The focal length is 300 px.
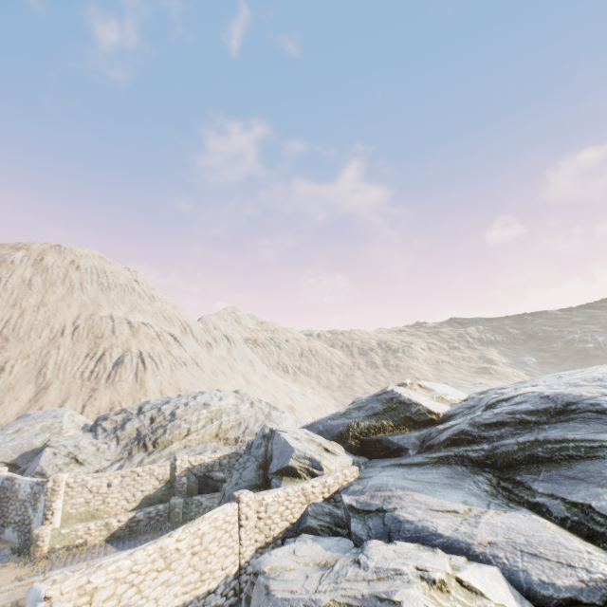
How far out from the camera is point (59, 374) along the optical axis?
4844cm

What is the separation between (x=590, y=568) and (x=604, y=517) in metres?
1.94

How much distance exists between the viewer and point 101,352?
55250mm

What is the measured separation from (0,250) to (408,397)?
4047 inches

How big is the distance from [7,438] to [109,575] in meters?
24.3

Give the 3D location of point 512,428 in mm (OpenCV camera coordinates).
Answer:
(8667, 5169, 12578)

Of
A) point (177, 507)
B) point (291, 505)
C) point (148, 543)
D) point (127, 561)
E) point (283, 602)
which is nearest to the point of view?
point (283, 602)

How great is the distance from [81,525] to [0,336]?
55884mm

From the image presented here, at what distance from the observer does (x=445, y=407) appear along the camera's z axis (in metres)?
19.5

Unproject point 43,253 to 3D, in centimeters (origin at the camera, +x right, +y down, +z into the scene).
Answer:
(-6798, -1300, 7925)

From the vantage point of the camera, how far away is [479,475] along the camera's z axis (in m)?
11.6

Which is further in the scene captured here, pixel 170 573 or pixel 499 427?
pixel 499 427

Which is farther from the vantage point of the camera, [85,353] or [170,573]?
[85,353]

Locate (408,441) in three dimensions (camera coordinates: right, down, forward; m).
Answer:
(5.57, 7.33, 16.12)

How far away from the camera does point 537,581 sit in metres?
6.39

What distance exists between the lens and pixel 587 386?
12.8m

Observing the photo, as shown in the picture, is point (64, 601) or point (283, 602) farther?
point (64, 601)

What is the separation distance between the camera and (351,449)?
18047 mm

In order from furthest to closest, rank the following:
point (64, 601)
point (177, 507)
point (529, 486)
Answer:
1. point (177, 507)
2. point (529, 486)
3. point (64, 601)

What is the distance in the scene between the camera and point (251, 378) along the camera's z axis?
79625 millimetres

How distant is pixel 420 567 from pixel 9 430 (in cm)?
3335

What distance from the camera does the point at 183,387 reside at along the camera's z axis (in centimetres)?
5516

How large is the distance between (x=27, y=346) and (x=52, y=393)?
1428 cm
